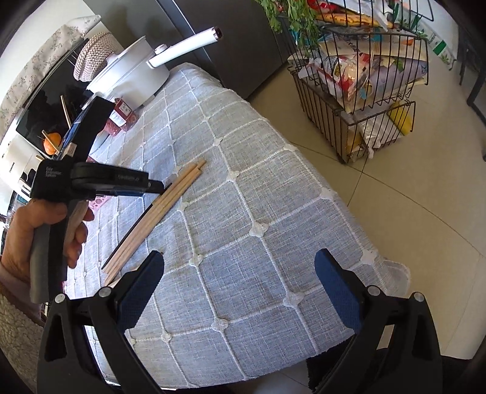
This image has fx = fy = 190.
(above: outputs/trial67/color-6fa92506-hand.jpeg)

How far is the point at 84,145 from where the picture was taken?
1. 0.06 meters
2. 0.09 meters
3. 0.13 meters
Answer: 3
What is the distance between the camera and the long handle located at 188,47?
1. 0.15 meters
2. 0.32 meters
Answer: 2
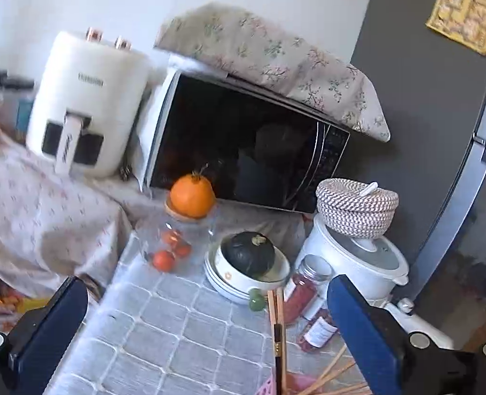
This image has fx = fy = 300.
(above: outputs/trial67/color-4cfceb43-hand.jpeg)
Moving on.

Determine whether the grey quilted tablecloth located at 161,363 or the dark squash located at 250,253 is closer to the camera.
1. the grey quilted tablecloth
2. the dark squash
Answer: 1
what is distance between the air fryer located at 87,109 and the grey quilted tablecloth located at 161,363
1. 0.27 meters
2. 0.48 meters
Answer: 2
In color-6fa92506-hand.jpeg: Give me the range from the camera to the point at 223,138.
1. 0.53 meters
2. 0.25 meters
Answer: 2
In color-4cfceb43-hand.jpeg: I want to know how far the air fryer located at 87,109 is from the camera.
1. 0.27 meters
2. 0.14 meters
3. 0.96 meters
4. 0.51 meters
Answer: 4
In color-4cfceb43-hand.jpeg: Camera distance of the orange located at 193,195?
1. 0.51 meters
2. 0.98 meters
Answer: 1
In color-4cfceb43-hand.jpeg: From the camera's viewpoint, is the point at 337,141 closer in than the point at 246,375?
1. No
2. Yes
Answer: 1
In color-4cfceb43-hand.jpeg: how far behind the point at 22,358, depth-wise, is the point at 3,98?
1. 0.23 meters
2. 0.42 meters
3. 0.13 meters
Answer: 2
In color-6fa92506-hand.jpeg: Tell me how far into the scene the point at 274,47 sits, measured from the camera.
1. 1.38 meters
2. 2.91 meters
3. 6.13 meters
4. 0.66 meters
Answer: 4
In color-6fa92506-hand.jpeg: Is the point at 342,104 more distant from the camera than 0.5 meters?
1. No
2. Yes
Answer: 1
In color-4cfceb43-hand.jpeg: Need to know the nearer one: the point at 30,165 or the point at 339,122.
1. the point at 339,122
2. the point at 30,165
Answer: 2
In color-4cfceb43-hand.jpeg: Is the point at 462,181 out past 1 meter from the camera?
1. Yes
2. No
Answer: 2
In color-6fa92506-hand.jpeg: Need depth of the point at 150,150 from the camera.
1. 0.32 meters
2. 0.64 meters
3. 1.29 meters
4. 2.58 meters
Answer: 1
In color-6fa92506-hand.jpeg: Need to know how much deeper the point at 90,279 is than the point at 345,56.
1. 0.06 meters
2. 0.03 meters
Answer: 2
